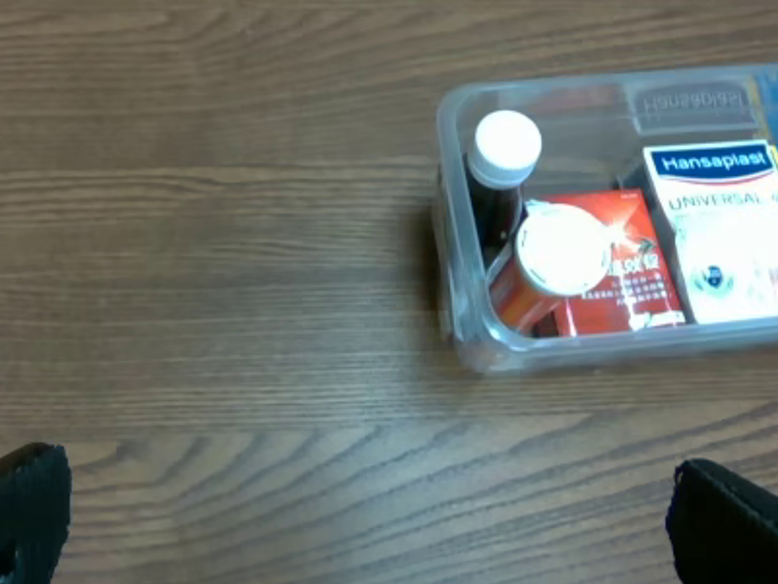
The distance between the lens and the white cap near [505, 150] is 27.1 cm.
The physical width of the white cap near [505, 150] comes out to 2.8 cm.
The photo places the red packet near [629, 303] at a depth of 33.2 cm.
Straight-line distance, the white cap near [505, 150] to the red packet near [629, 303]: 12.2 cm.
